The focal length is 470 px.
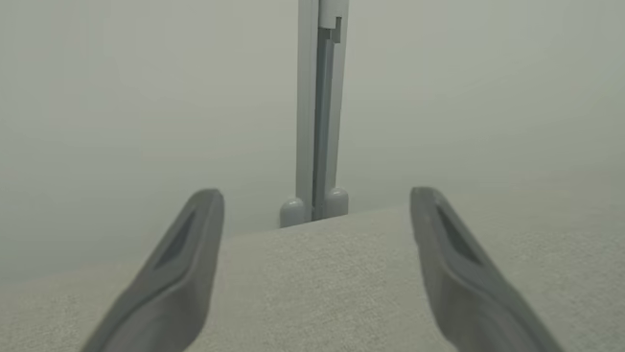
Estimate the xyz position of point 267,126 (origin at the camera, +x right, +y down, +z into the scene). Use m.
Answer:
(-0.060, -0.068, 0.643)

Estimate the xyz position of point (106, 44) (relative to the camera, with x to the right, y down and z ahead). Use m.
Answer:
(-0.227, -0.146, 0.521)

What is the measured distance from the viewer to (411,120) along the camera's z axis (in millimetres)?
739

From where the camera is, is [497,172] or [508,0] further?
[497,172]

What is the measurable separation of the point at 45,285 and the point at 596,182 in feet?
1.723

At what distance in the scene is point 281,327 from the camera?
27.7cm

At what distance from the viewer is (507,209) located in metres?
0.428

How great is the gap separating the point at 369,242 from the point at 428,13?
1.416 ft

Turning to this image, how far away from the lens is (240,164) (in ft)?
2.129

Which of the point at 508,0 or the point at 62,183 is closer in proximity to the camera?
the point at 62,183

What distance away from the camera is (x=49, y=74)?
509 mm

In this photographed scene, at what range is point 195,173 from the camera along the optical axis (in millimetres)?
626

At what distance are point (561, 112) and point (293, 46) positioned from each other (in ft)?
1.819

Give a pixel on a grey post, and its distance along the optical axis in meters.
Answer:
[321,13], 0.620 meters

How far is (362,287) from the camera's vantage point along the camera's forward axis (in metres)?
0.313

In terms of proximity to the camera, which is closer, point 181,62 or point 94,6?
point 94,6

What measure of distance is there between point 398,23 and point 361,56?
0.232 feet

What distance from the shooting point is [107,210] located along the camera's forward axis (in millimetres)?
596
